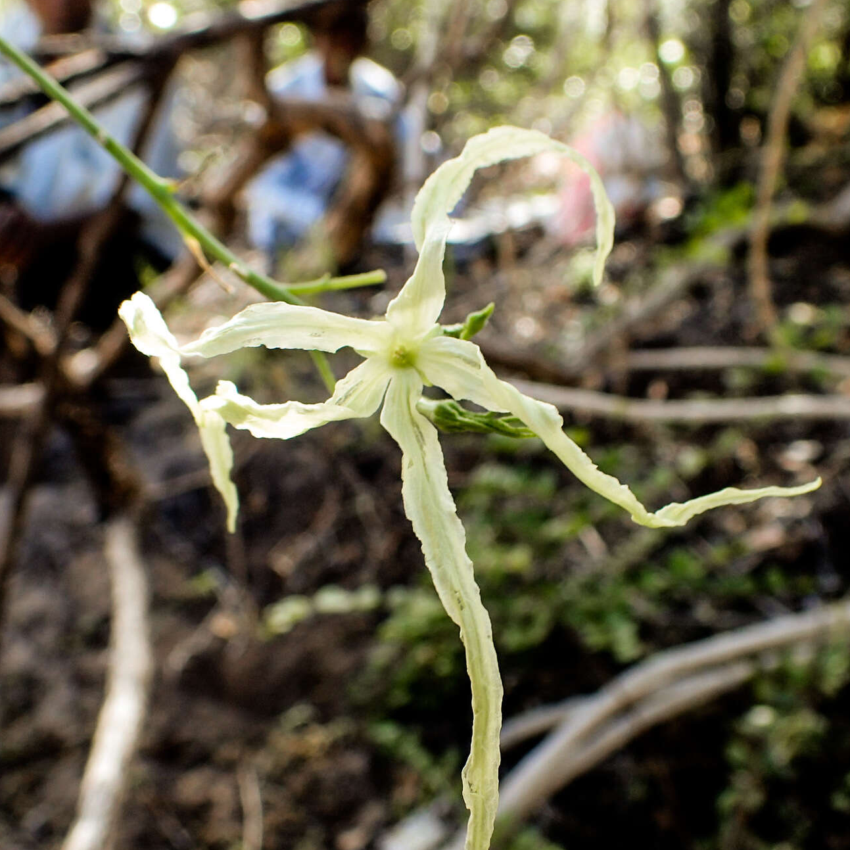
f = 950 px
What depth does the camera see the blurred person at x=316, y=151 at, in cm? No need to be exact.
Around 241 cm.
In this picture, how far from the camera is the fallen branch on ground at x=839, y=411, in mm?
Around 1159 mm.
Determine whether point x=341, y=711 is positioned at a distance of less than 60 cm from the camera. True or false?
False.
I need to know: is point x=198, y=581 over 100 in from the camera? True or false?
False.
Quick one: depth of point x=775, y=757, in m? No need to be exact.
Around 1.01 m.
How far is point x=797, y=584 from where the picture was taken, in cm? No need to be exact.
Around 123 cm.
